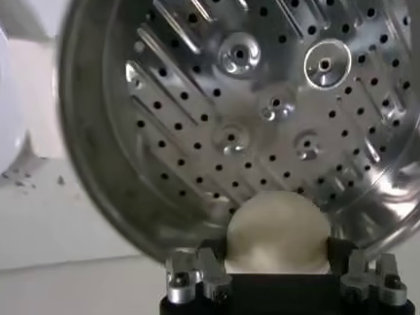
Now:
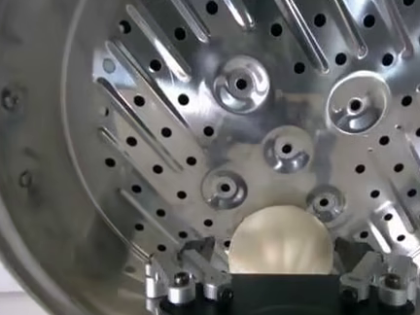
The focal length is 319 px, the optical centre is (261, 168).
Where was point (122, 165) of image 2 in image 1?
[149, 125]
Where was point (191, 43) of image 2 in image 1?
[201, 25]
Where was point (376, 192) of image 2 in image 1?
[346, 132]
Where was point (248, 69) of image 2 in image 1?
[244, 42]
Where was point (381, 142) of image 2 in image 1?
[346, 92]
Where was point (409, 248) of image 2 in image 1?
[373, 176]
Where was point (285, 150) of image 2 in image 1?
[275, 103]
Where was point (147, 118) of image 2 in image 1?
[169, 85]
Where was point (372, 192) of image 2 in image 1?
[343, 132]
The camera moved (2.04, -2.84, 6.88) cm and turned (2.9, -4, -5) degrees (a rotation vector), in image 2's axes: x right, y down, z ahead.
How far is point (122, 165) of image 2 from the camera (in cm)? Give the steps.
In image 1: (149, 125)
Lens distortion: small
Corrected for the turn = (149, 125) rotated by (-2.9, 4, 5) degrees = (177, 134)
Shift in x = 177 - 122 = 55 px
Pixels from centre = 177 - 261 = -84 px
Depth = (focal length * move right - pixels from centre * move ahead) / shift = (319 * 2.04 - (-84) * 6.88) / 55 = (650.76 - (-577.92)) / 55 = 1228.68 / 55 = 22.3 cm
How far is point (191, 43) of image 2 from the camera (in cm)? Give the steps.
In image 1: (201, 25)
Lens distortion: small
Corrected for the turn = (201, 25) rotated by (-2.9, 4, 5) degrees = (236, 42)
Shift in x = 236 - 191 = 45 px
Pixels from centre = 236 - 261 = -25 px
Depth = (focal length * move right - pixels from centre * move ahead) / shift = (319 * 2.04 - (-25) * 6.88) / 45 = (650.76 - (-172)) / 45 = 822.76 / 45 = 18.3 cm
